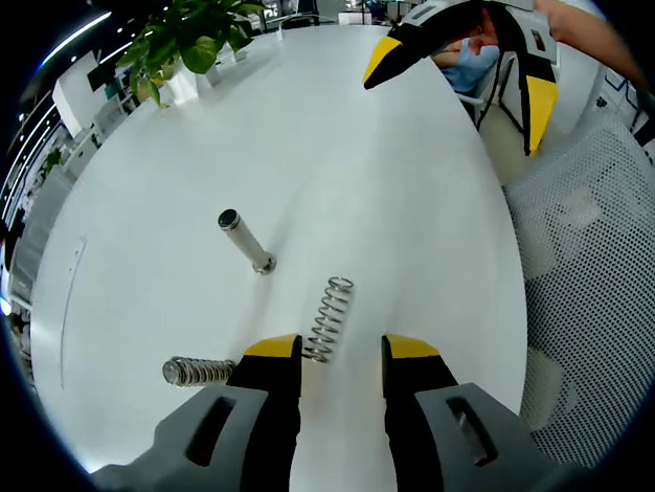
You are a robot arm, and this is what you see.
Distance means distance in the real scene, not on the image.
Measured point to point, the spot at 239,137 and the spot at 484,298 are 29 centimeters apart.
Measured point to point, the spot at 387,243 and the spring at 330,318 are 6 centimeters apart.
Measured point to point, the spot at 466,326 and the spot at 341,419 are 10 centimeters apart.
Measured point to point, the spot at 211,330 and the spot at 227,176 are 15 centimeters apart.
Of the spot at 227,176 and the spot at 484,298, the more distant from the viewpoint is the spot at 227,176.
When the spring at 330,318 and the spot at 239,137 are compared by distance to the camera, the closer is the spring at 330,318.
